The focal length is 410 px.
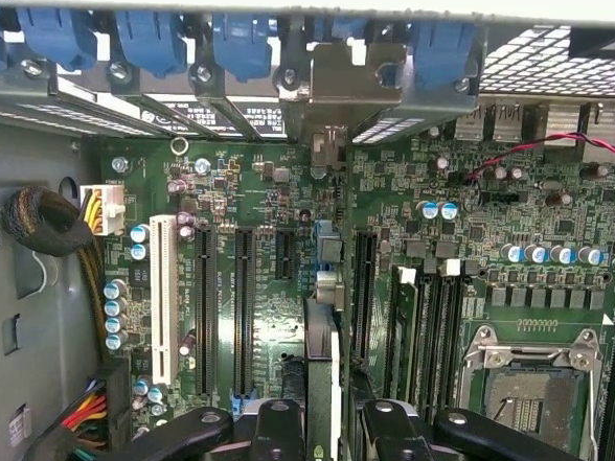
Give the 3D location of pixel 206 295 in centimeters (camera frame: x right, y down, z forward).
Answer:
(-5.3, 3.4, 21.3)

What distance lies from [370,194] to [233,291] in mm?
86

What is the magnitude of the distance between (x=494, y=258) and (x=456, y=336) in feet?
0.148

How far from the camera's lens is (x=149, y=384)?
0.704 ft

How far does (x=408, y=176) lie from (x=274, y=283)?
8.8 cm

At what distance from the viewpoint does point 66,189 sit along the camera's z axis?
191 mm

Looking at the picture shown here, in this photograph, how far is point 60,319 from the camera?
0.186 metres

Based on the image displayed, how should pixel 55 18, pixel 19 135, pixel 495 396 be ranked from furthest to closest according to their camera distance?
1. pixel 495 396
2. pixel 19 135
3. pixel 55 18

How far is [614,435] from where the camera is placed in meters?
0.229

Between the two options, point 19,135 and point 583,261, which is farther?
point 583,261

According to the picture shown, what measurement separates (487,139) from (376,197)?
5.8 centimetres

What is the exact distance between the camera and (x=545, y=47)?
0.115 meters

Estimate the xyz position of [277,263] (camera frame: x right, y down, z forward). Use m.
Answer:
(-0.015, 0.017, 0.208)

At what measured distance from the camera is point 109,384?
0.196 meters

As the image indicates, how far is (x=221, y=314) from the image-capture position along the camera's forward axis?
21.5 cm

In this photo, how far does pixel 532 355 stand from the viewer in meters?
0.220

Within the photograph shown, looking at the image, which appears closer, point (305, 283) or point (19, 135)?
point (19, 135)
